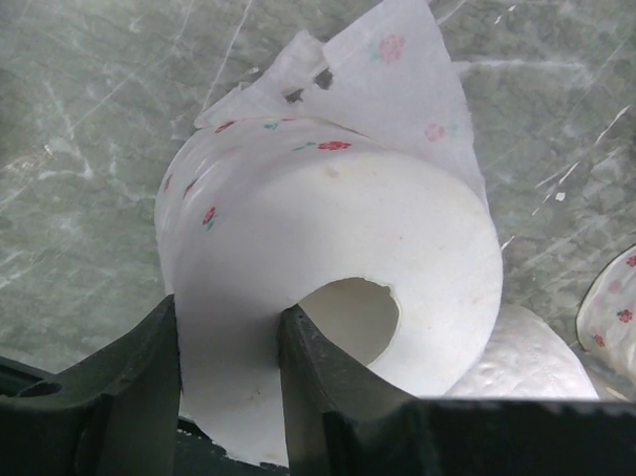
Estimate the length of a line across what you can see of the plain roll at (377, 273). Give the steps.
Physical size ≈ 9.9 cm
Edges: (177, 307), (500, 253)
Size in pixels = √((500 - 177)² + (307 - 253)²) = 327 px
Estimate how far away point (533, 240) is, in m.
0.302
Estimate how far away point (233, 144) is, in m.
0.158
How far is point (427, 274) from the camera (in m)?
0.136
